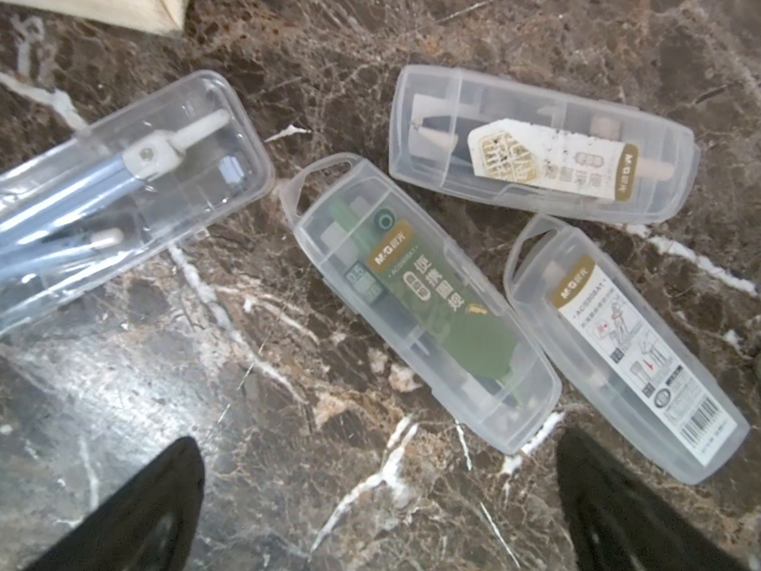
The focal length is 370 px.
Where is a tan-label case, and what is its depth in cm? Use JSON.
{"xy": [544, 145], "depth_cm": 14.6}
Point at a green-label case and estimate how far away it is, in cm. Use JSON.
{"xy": [424, 300], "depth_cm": 14.4}
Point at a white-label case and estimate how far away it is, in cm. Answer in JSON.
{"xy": [623, 353], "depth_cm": 15.8}
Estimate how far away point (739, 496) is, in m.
0.196
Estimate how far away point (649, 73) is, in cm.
17.0
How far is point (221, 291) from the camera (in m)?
0.151
